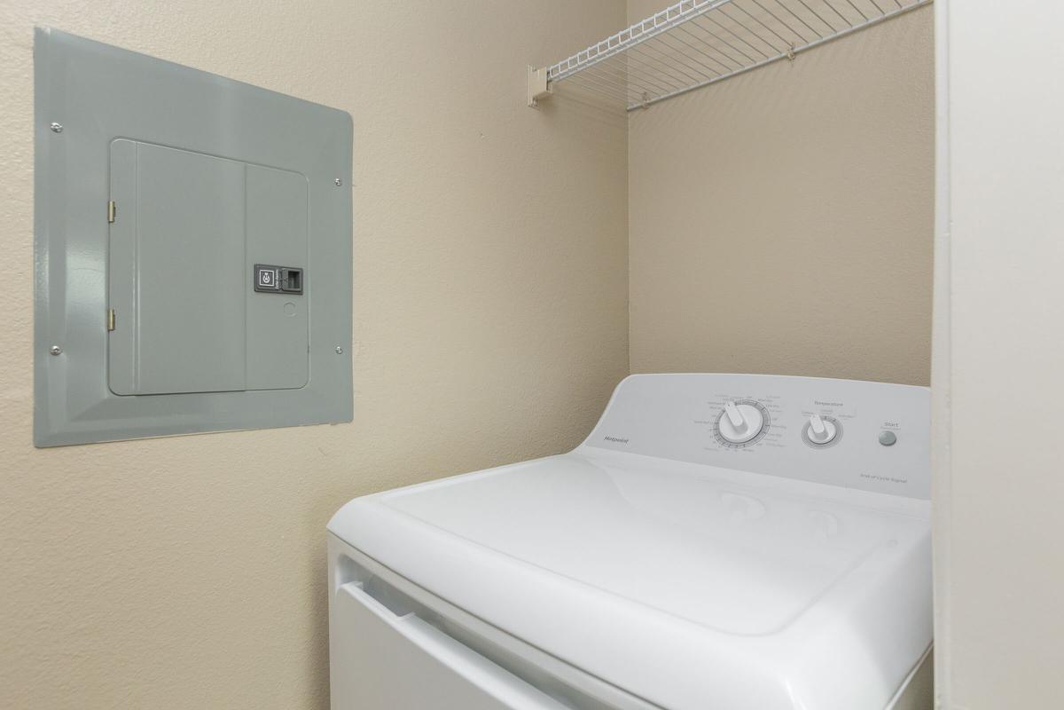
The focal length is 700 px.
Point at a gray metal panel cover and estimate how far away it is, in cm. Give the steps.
Pixel: (207, 172)
Endpoints: (136, 54), (232, 428)
Size in pixels = sqrt((232 - 136)^2 + (428 - 54)^2) = 386 px
Actual size ≈ 47.0 cm
Depth = focal length * actual size / size in pixels = 700 * 47.0 / 386 = 85.2 cm
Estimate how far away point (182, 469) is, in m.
0.843
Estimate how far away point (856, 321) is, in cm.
112.5
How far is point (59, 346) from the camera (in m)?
0.764
